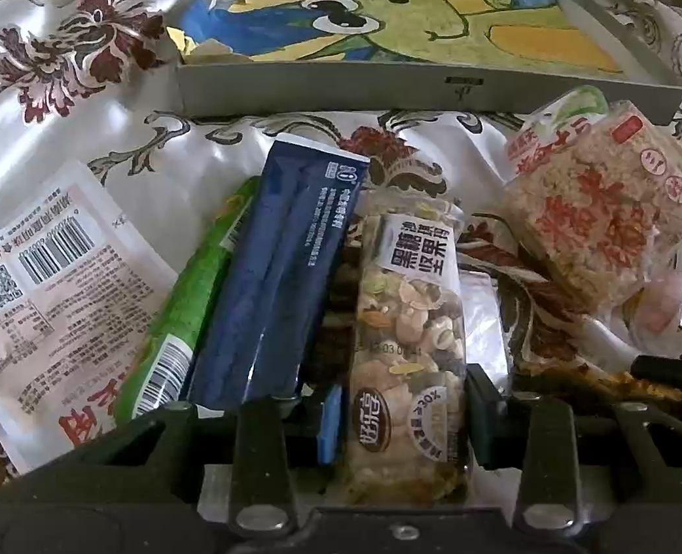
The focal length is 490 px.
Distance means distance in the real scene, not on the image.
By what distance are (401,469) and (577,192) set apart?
0.16m

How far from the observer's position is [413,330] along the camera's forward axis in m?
0.14

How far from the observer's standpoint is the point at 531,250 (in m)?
0.21

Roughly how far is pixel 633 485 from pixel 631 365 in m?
0.14

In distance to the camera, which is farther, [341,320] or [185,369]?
[341,320]

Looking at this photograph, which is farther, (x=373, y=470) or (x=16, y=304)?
(x=16, y=304)

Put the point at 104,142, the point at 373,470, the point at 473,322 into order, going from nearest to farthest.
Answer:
the point at 373,470 → the point at 473,322 → the point at 104,142

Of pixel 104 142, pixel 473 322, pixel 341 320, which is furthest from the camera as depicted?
pixel 104 142

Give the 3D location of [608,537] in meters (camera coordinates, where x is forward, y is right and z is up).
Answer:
(0.050, 0.033, -0.034)

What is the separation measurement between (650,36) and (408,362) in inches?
18.59

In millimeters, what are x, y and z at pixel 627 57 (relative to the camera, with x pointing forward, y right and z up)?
(335, 239, 188)

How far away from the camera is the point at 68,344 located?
6.11 inches

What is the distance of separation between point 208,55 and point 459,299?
198 millimetres

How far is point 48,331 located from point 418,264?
13.7cm

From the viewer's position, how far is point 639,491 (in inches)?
2.22

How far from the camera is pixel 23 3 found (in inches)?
11.75

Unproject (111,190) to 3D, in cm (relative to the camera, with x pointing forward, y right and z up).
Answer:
(20.3, -10.5, 3.8)

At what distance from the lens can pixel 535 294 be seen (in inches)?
8.16

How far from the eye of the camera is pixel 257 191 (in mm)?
196

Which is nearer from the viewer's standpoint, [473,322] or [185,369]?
[185,369]

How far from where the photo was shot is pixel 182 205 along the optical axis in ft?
0.67

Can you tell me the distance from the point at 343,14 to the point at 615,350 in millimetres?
338

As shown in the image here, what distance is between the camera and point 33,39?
0.28 m
